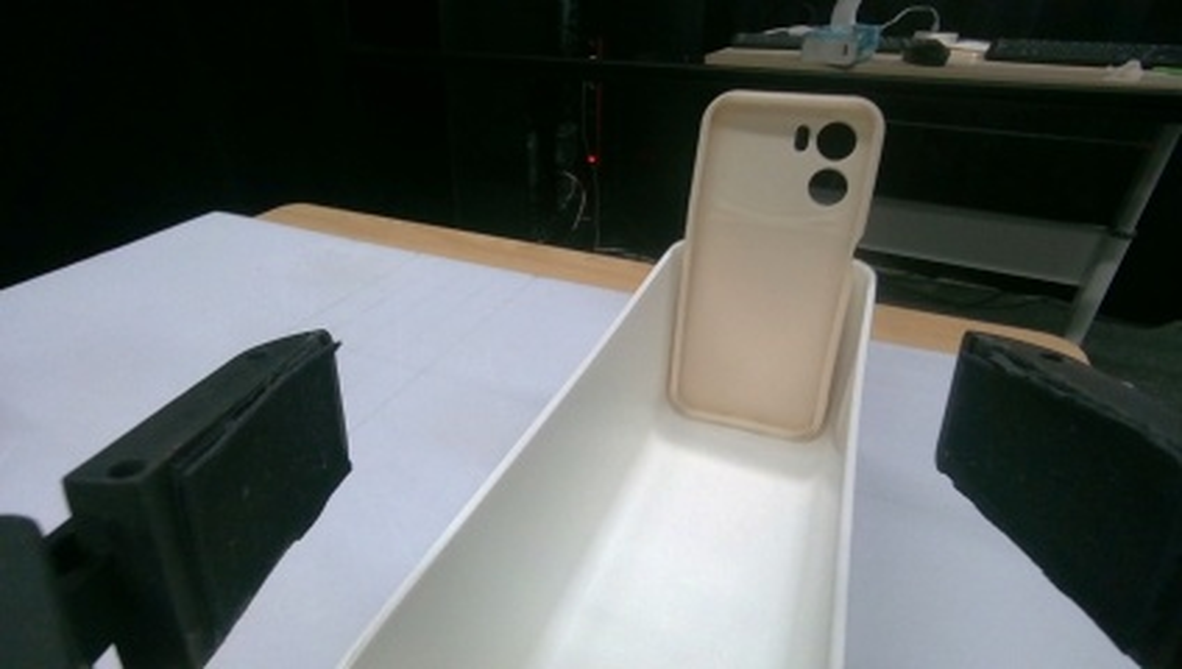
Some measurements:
the cream phone case at [773, 266] longest visible dimension: 172 millimeters
the cream phone case at [773, 266] est. width: 83 millimeters
lens-to-long white bin at [514, 489] distance: 184 millimeters
